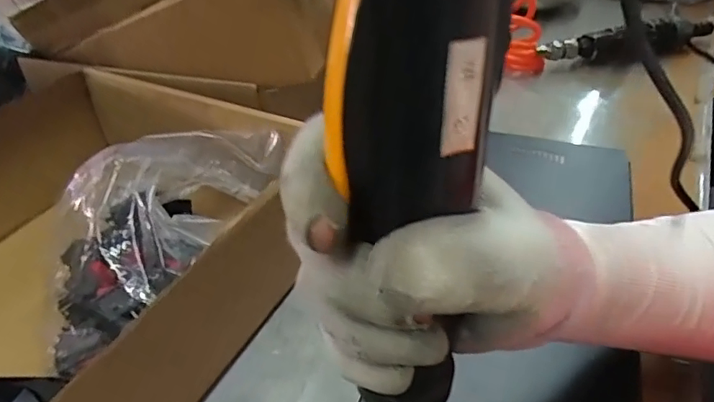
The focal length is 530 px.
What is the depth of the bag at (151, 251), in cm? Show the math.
Endpoints: (53, 362), (280, 135)
Actual size ≈ 23.0 cm
Apparent size = √((280 − 53)² + (362 − 135)²) = 321 px
Distance from the camera = focal length × actual size ÷ apparent size = 530 × 23.0 ÷ 321 = 38.0 cm
